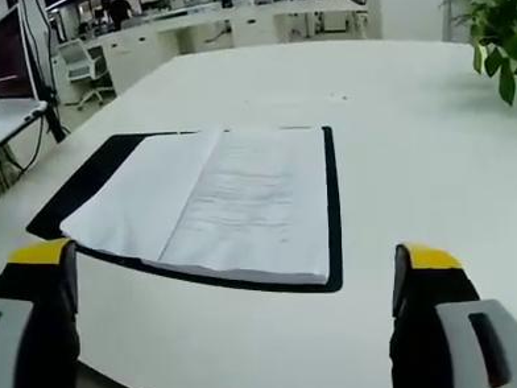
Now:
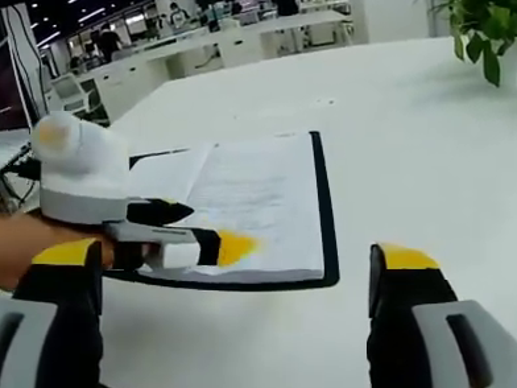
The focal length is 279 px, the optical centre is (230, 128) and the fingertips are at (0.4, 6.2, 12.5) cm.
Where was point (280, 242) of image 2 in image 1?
[287, 242]
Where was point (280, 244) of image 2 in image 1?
[287, 245]
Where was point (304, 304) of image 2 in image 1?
[306, 307]
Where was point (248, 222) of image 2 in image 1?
[256, 218]
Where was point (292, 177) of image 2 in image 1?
[302, 174]
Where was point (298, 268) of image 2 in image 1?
[303, 272]
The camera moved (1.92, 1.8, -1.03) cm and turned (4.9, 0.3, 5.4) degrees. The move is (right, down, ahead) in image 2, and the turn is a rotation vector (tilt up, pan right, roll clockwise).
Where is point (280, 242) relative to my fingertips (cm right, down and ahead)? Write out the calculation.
In image 1: (287, 242)
Lens distortion: small
Without the rotation = (287, 242) rotated by (-4.9, -0.3, -5.4) degrees = (300, 265)
Shift in y = 265 - 242 = 23 px
Pixels from centre = 265 - 128 = 137 px
Depth = (focal length · move down - pixels from centre · move ahead) / shift = (279 · 1.8 - 137 · (-1.03)) / 23 = (502.2 - (-141.11)) / 23 = 643.31 / 23 = 28.0 cm
Right of the camera ≈ 5.4 cm
Down from the camera ≈ 12.2 cm
From the fingertips = (right, down, depth) - fingertips = (5.4, 12.2, 28.0) - (0.4, 6.2, 12.5) = (5.0, 6.0, 15.5) cm
Is that point where the fingertips would close? no
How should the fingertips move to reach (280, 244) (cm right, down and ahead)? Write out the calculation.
In image 1: (287, 245)
Lens distortion: significant, but it mostly cancels in the depth
Without the rotation = (287, 245) rotated by (-4.9, -0.3, -5.4) degrees = (300, 268)
Shift in y = 268 - 244 = 24 px
Pixels from centre = 268 - 128 = 140 px
Depth = (focal length · move down - pixels from centre · move ahead) / shift = (279 · 1.8 - 140 · (-1.03)) / 24 = (502.2 - (-144.2)) / 24 = 646.4 / 24 = 26.9 cm
Right of the camera ≈ 5.2 cm
Down from the camera ≈ 12.1 cm
From the fingertips = (right, down, depth) - fingertips = (5.2, 12.1, 26.9) - (0.4, 6.2, 12.5) = (4.8, 5.9, 14.4) cm
Is that point where the fingertips would close? no
